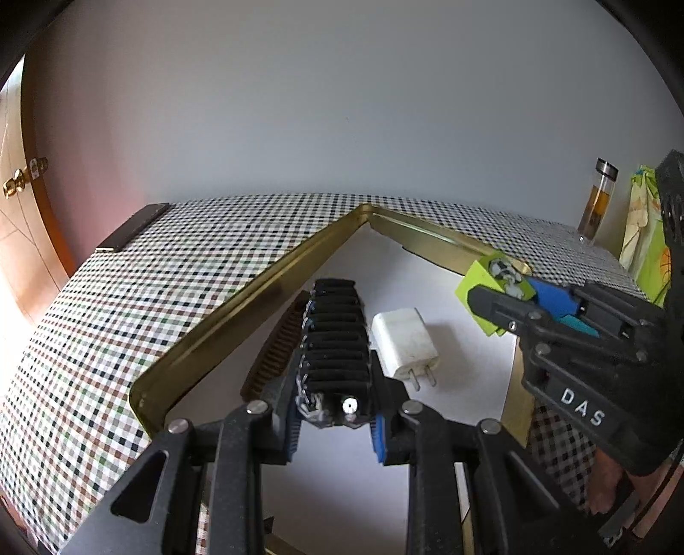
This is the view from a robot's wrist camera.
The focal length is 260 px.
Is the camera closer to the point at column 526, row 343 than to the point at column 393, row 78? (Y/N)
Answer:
Y
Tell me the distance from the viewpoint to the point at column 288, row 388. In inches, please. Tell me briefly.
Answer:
3.3 inches.
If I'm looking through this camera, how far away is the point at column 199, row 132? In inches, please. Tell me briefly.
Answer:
Depth: 13.8 inches.
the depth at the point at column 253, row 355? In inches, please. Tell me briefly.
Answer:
It's about 6.8 inches away.
